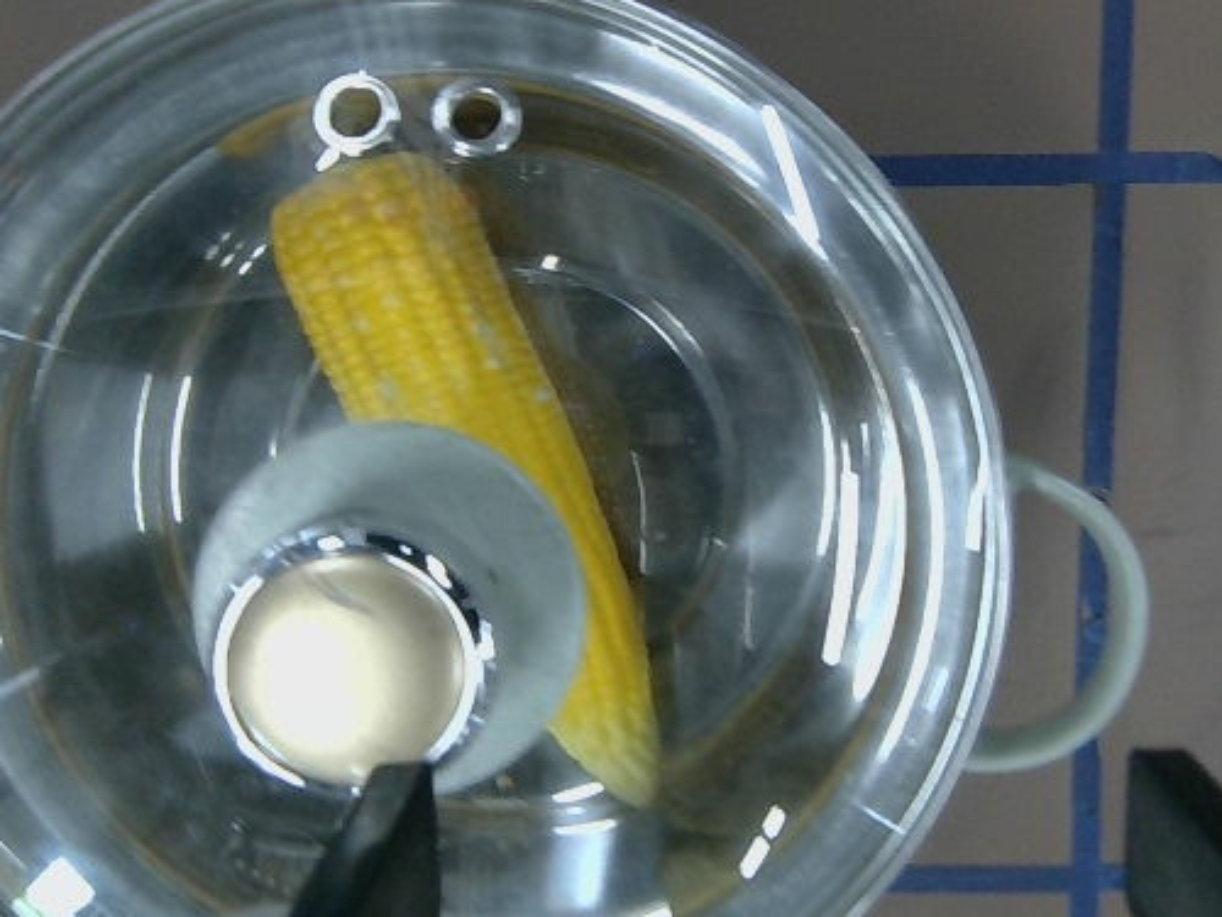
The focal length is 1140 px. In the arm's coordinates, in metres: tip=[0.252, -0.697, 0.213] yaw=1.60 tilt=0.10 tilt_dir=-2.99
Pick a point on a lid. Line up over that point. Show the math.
Lid: at (736, 314)
Going straight down, the gripper lands at: (739, 559)
Gap right in the image ≈ 0.000 m
Gap up in the image ≈ 0.071 m
Image right, in the arm's axes = (cos(yaw), sin(yaw)) = (cos(1.60), sin(1.60)) = (-0.029, 1.000)
Image up, in the arm's axes = (-sin(yaw), cos(yaw)) = (-1.000, -0.029)
Move = gap right × image right + gap up × image up = 0.000 × (-0.029, 1.000) + 0.071 × (-1.000, -0.029) = (-0.071, -0.002) m
New position = tip + move = (0.252, -0.697) + (-0.071, -0.002) = (0.181, -0.699) m
Distance to move = √((-0.071)² + (-0.002)²) = 0.071 m
Lined up already (within 0.02 m)? 0.071 ≥ 0.02, so no
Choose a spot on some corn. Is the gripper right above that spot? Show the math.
Corn: at (416, 331)
Going straight down, the gripper lands at: (739, 559)
Gap right in the image ≈ -0.077 m
Gap up in the image ≈ 0.066 m
Image right, in the arm's axes = (cos(yaw), sin(yaw)) = (cos(1.60), sin(1.60)) = (-0.029, 1.000)
Image up, in the arm's axes = (-sin(yaw), cos(yaw)) = (-1.000, -0.029)
Move = gap right × image right + gap up × image up = -0.077 × (-0.029, 1.000) + 0.066 × (-1.000, -0.029) = (-0.064, -0.079) m
New position = tip + move = (0.252, -0.697) + (-0.064, -0.079) = (0.188, -0.776) m
Distance to move = √((-0.064)² + (-0.079)²) = 0.102 m
Lined up (within 0.02 m)? 0.102 ≥ 0.02, so no
